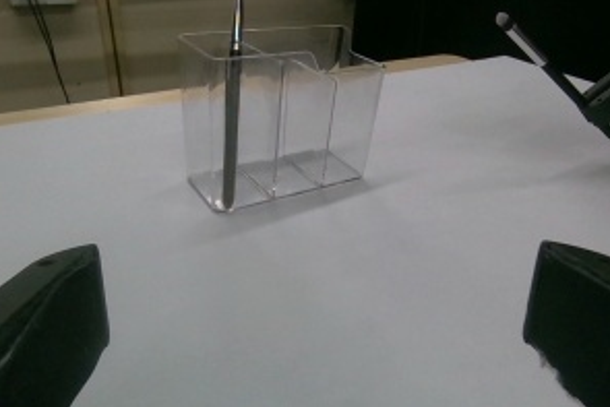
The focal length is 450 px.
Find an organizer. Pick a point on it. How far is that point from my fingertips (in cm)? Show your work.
Where the fingertips would meet: at (312, 257), depth ≈ 11.2 cm
Organizer: at (309, 96), depth ≈ 27.9 cm
Ahead = object depth − fingertip depth = 27.9 − 11.2 = 16.7 cm
Right of the fingertips ≈ 1.4 cm
Down from the fingertips ≈ -9.1 cm
Straight-line distance = √(ahead² + right² + down²) = √(16.7² + 1.4² + (-9.1)²) = 19.1 cm
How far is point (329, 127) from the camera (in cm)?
30.0
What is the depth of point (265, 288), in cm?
24.2
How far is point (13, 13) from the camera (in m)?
1.215
